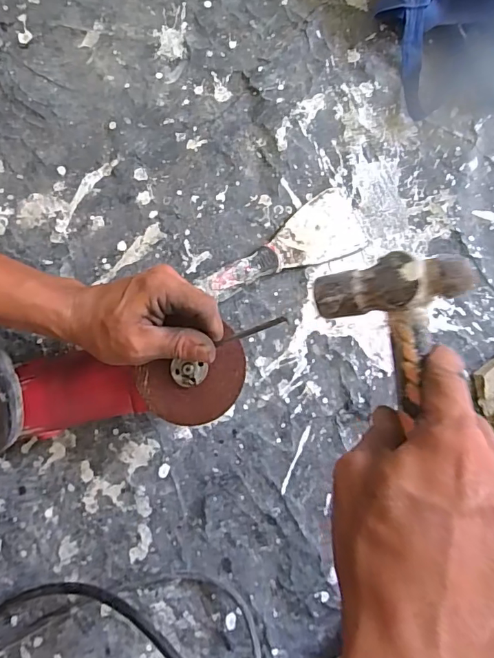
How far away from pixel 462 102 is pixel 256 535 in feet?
1.588

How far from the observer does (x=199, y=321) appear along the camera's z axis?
1.167 ft

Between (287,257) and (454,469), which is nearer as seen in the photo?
(454,469)

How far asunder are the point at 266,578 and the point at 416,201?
0.388m

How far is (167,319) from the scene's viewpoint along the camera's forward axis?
364 millimetres

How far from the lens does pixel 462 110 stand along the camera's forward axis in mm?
446

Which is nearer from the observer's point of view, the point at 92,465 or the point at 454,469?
the point at 454,469

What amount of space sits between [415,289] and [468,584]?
13.9 centimetres

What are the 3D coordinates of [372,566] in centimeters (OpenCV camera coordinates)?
(4.9, 8.5, 20.2)

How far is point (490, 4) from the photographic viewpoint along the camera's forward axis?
16.13 inches

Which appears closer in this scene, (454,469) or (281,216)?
(454,469)

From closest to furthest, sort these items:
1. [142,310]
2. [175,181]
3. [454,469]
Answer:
[454,469]
[142,310]
[175,181]

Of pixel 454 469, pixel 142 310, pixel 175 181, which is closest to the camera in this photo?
pixel 454 469

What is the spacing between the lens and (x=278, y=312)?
0.469 metres

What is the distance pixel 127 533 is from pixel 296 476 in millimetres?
164

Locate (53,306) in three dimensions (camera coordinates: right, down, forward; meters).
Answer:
(-0.149, -0.023, 0.356)

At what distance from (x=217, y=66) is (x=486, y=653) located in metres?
0.489

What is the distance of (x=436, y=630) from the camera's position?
188mm

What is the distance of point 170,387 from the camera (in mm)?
387

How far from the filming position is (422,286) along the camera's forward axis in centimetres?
27.0

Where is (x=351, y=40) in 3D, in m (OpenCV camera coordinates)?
(0.121, -0.329, 0.448)

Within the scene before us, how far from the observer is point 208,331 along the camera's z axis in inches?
14.15

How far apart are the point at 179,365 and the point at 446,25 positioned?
454 mm
